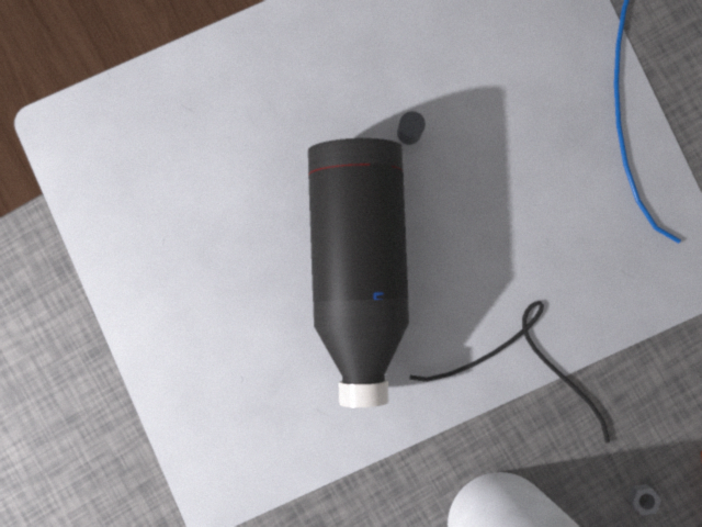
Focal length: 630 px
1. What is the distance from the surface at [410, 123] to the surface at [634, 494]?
about 277 millimetres
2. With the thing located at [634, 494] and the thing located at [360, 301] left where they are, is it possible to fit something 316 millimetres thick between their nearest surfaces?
no
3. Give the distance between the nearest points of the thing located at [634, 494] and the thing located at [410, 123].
about 265 millimetres
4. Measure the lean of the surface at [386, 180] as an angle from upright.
about 53°
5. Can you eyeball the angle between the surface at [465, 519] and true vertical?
about 2°
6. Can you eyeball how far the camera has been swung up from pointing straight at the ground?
about 2°
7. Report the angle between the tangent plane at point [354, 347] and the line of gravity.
about 60°
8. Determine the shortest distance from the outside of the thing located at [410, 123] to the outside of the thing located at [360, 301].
about 10 millimetres
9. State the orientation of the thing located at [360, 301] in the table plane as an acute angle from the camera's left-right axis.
about 88°
